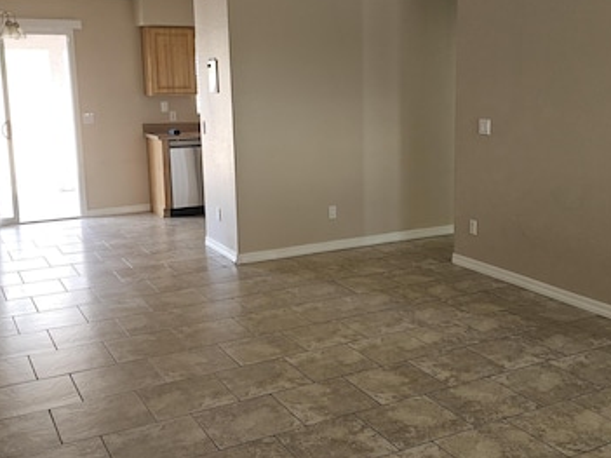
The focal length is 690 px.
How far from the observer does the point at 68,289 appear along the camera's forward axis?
553cm

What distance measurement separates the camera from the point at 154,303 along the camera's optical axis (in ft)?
16.6

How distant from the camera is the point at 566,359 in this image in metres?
3.76

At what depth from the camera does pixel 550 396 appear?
334cm

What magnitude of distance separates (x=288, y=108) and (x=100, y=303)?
89.7 inches

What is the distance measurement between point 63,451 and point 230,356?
1167mm

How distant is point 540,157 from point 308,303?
1.95 metres

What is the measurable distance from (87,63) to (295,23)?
3674 millimetres

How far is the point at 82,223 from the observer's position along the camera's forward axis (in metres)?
8.40

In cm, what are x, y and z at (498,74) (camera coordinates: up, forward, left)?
(117, 505, -146)

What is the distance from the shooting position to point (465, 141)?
5.51m

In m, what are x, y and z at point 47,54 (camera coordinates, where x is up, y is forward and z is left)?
(2.60, 10.46, 3.82)

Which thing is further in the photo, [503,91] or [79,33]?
[79,33]

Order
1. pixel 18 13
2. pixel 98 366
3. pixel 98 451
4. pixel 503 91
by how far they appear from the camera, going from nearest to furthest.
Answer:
pixel 98 451 < pixel 98 366 < pixel 503 91 < pixel 18 13

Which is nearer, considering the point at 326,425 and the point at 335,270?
the point at 326,425

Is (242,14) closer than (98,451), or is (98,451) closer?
(98,451)

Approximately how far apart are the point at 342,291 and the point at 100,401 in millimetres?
2134

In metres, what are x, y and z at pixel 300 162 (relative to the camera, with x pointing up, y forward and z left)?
(0.60, 6.20, 0.04)

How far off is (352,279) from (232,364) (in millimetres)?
1813

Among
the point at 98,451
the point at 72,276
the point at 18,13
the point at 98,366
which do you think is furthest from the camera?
the point at 18,13

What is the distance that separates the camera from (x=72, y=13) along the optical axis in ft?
27.6

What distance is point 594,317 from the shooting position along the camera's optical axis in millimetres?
4390

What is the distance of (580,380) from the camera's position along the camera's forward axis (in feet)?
11.5
